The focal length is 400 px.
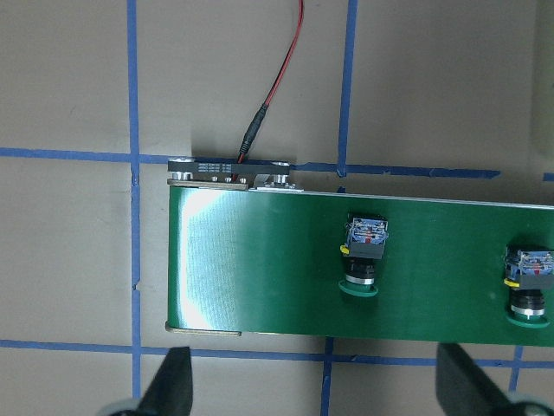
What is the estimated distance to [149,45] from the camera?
0.44 meters

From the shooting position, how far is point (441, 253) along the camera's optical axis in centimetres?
41.1

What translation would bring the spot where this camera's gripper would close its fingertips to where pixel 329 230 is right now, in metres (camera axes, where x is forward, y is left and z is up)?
(0.246, -0.038, 0.036)

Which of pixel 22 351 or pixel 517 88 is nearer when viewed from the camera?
pixel 517 88

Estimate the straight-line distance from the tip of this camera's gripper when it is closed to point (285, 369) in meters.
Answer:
0.38

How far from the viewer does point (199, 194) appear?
0.40 metres

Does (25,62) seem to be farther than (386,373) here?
No

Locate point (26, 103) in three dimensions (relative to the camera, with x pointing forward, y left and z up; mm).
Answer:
(451, 285, 120)

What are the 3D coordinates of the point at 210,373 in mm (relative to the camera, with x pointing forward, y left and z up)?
(508, 87, -206)

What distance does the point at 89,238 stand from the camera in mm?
478

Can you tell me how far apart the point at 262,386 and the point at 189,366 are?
1.331 feet

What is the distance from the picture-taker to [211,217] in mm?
403

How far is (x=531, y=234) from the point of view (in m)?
0.41

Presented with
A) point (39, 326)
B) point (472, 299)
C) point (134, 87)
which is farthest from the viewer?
point (39, 326)

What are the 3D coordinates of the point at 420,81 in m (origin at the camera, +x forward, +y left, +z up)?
(0.450, -0.158, 0.143)

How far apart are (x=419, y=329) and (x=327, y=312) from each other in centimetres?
9.9

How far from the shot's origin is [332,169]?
46.5 cm

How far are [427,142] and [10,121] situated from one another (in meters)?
0.47

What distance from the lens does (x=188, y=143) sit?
0.46 meters

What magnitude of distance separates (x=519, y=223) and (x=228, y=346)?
35.8 centimetres

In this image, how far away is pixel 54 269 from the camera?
0.48 m

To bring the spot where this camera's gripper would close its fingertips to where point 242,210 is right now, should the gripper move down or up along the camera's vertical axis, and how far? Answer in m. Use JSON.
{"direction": "up", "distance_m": 0.057}

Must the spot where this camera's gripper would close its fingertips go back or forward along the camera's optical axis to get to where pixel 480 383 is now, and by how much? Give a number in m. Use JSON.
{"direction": "back", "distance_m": 0.046}

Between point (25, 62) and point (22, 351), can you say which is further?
point (22, 351)

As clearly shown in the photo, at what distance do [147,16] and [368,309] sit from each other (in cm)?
39.4

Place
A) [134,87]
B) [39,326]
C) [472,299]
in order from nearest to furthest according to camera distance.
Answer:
[472,299] < [134,87] < [39,326]

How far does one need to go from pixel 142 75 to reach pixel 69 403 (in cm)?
42.0
